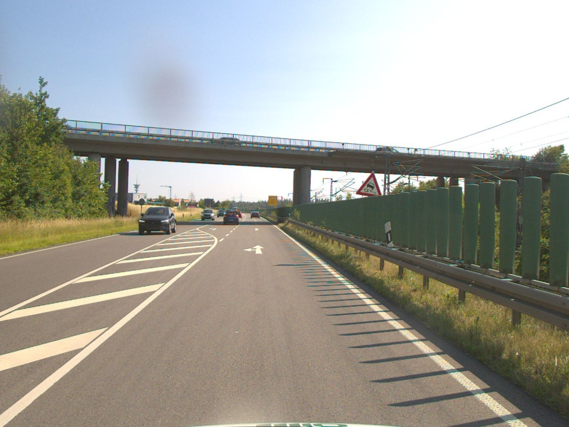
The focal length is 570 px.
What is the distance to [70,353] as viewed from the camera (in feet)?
19.9

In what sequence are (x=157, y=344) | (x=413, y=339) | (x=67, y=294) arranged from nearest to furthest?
(x=157, y=344) < (x=413, y=339) < (x=67, y=294)

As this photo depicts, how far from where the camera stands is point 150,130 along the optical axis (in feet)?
189

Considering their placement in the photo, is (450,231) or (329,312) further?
(450,231)

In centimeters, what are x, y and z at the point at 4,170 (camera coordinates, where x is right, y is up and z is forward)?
(-1364, 200, 2768)

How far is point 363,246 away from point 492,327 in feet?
30.1

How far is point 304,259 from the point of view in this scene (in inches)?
712

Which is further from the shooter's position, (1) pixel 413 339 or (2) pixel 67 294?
(2) pixel 67 294

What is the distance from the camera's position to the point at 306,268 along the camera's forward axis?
15.4m

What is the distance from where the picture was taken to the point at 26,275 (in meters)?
12.8

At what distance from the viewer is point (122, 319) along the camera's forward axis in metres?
7.89

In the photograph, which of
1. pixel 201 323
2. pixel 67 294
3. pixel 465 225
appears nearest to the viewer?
pixel 201 323

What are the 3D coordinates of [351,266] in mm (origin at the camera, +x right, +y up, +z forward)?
(1795, -1341, 15358)

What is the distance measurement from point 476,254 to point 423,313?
1380 millimetres

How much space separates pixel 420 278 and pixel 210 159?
5340 cm

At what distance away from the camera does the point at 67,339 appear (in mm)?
6666

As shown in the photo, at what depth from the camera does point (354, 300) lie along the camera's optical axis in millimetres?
9937

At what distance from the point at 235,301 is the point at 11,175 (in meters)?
21.8

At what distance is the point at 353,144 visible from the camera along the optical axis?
6922cm

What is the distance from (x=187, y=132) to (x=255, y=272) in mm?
47445

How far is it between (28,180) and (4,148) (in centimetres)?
567

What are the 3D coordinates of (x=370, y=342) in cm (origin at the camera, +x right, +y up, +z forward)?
(101, -144, 681)

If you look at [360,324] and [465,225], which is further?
[465,225]
